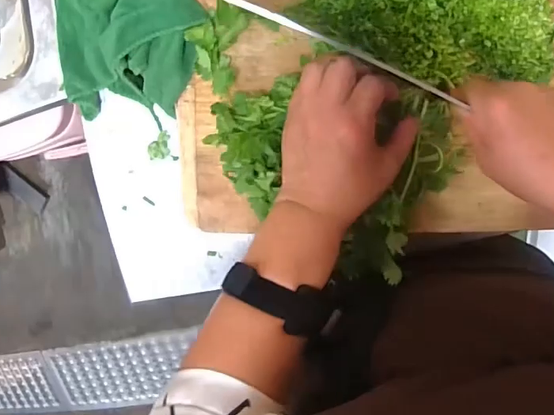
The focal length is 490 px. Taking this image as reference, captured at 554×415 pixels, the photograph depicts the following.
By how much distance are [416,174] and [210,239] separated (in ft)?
0.686

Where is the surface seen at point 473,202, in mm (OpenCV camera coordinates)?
(181, -4, 427)

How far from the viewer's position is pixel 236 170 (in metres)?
0.403

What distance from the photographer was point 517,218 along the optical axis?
0.418m

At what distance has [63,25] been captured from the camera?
40.8 centimetres

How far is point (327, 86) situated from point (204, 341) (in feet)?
0.648

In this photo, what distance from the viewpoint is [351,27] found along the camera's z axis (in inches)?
14.97

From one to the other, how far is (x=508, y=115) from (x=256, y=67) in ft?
0.713

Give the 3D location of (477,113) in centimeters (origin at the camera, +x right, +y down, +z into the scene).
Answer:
(12.8, -6.1, 29.2)

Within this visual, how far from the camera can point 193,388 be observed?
0.297 m

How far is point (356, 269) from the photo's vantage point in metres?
0.402

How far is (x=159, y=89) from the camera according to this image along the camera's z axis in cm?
41.6

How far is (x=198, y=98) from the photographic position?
417mm

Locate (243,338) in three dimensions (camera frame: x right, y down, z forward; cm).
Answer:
(-2.4, 8.7, 31.8)

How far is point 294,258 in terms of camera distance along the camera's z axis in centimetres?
33.1
